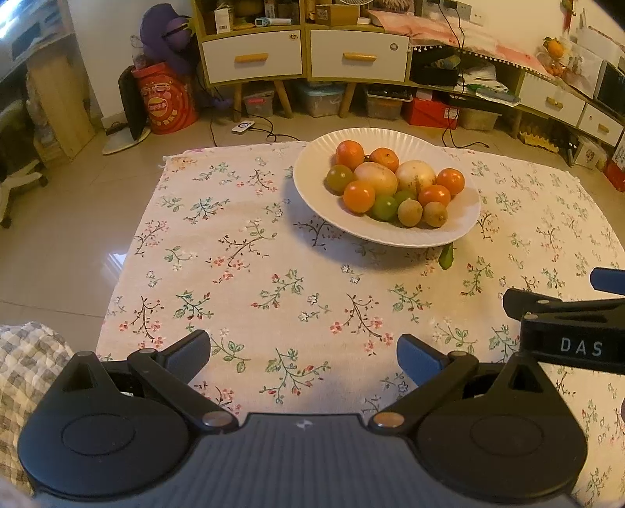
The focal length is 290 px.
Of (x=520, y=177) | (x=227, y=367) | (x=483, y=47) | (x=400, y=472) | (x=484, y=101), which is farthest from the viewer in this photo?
(x=484, y=101)

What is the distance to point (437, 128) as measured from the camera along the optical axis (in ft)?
3.432

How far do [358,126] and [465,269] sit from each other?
3.171 ft

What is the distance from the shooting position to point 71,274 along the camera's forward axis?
0.703m

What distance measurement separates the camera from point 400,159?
0.346m

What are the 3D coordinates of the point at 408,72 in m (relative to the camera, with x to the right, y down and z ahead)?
(0.397, -0.737, 0.869)

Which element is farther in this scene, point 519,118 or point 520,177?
point 519,118

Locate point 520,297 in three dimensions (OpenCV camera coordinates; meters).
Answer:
(0.129, 0.018, 0.138)

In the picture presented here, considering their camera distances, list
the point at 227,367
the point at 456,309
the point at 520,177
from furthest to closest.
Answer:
the point at 520,177, the point at 456,309, the point at 227,367

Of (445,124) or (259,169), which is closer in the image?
(259,169)

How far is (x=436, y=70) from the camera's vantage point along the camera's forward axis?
2.716 feet

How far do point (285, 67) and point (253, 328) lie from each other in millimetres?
1015

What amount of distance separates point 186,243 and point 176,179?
0.130 m

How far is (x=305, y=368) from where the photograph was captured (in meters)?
0.221

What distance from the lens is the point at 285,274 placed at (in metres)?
0.274

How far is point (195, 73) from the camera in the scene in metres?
0.995

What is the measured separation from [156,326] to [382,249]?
234mm

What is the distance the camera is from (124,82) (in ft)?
2.741

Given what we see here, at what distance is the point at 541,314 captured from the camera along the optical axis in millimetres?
103

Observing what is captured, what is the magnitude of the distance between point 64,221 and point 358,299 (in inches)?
46.57

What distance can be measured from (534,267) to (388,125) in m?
0.984

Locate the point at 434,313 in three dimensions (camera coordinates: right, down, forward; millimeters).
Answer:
(120, 42, 246)

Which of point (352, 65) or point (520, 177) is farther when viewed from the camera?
point (352, 65)
